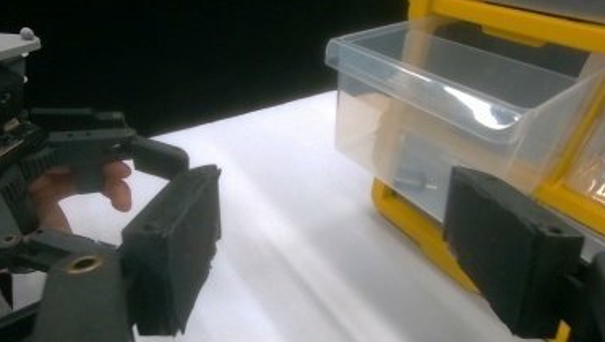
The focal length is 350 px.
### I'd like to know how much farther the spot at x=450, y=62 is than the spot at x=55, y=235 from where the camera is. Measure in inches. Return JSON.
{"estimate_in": 2.5}

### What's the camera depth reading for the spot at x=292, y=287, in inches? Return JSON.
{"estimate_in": 11.8}

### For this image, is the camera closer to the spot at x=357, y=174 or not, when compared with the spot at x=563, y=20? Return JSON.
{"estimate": false}

